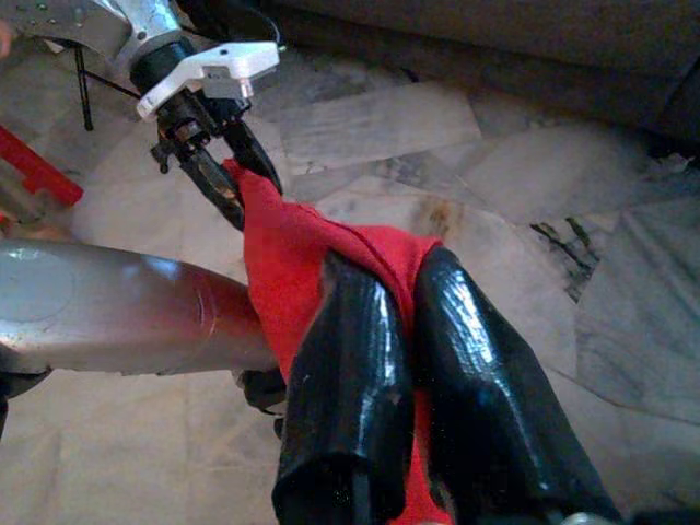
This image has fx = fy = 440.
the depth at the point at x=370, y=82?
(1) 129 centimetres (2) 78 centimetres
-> (1)
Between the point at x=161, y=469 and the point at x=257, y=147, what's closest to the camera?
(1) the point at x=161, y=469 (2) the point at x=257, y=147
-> (2)
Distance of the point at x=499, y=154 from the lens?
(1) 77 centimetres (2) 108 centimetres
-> (2)
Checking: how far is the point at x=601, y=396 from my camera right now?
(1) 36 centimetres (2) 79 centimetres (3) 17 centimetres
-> (2)
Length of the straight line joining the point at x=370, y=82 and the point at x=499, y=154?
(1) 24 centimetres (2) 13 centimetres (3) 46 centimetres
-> (3)
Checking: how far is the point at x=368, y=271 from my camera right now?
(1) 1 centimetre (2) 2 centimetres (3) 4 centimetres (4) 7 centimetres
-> (4)
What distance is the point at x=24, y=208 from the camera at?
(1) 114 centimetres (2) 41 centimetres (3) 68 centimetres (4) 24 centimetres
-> (1)
